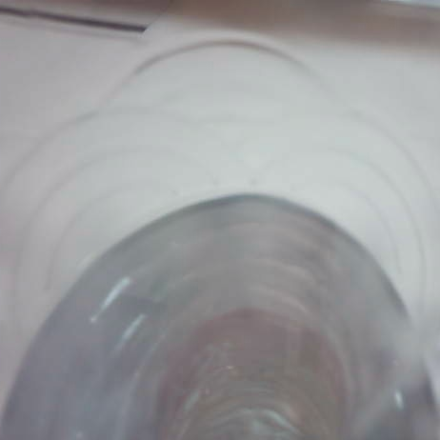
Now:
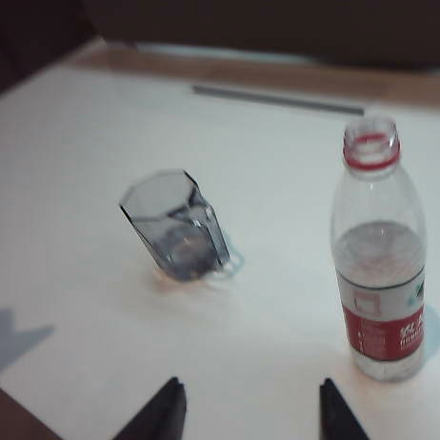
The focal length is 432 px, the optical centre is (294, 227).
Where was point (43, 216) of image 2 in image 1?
out of view
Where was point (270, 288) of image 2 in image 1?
out of view
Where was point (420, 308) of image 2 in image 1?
out of view
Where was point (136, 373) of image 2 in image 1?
out of view
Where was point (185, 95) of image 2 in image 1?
out of view
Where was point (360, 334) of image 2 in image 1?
out of view
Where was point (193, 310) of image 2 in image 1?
out of view
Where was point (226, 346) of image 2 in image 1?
out of view
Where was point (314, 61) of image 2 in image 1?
out of view
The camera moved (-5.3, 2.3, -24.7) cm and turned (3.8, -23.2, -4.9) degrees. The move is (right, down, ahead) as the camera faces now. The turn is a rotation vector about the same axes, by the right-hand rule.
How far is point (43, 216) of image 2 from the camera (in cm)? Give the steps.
Same point in image 1: out of view, so can't triangulate
Depth by eye: about 65.1 cm
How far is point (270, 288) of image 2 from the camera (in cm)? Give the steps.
Same point in image 1: out of view, so can't triangulate
Depth by eye: about 47.0 cm
